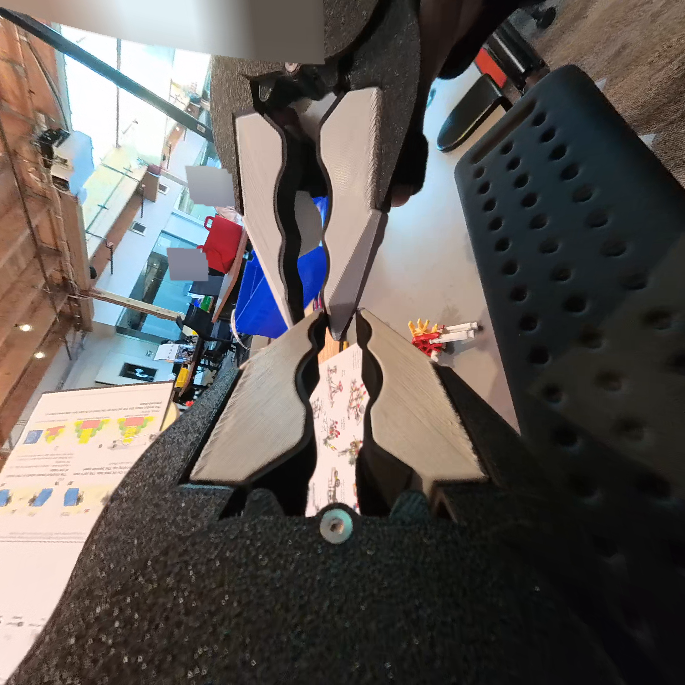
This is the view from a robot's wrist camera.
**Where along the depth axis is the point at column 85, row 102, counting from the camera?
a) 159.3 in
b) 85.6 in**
a)

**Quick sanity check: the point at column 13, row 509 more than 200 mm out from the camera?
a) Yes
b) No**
a)

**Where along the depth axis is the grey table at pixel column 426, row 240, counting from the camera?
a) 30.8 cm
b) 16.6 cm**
a)

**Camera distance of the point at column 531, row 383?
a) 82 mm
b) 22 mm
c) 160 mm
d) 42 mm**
c)

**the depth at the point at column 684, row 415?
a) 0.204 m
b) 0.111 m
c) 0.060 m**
b)

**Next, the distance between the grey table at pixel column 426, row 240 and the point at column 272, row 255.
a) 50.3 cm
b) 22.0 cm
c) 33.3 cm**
b)

